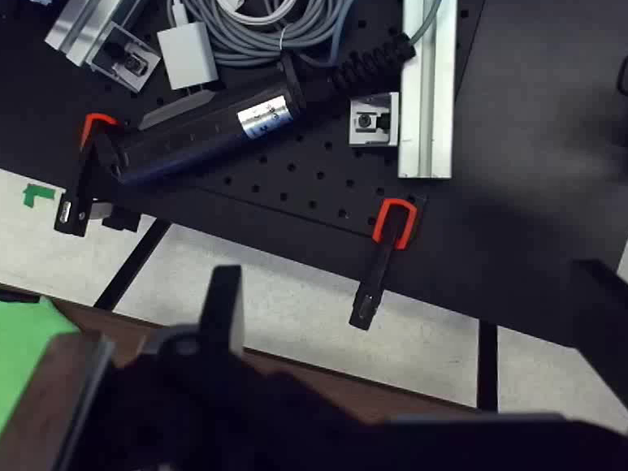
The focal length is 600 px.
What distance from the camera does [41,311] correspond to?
0.596m

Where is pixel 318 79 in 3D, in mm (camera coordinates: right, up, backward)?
(4, 115, -438)

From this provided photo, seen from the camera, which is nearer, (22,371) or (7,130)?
(7,130)

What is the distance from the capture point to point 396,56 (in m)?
0.422

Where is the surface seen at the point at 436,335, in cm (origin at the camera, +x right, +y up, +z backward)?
(22.9, -18.7, -112.2)

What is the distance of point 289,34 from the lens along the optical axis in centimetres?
45.5

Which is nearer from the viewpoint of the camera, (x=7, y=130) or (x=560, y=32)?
(x=560, y=32)

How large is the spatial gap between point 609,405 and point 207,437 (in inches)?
44.93

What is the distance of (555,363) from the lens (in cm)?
107.9

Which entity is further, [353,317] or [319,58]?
[319,58]

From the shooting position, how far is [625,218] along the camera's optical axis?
1.424 ft

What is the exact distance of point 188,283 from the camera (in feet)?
4.059

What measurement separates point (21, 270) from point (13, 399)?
2.590 feet

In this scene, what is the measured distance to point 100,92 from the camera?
521mm

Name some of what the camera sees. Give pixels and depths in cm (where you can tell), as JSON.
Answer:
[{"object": "black bench", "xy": [543, 129], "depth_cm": 43.9}, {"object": "table", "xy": [314, 378]}]

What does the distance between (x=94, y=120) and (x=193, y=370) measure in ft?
1.434

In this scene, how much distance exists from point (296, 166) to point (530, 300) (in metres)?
0.207

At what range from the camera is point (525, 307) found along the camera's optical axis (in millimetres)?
450
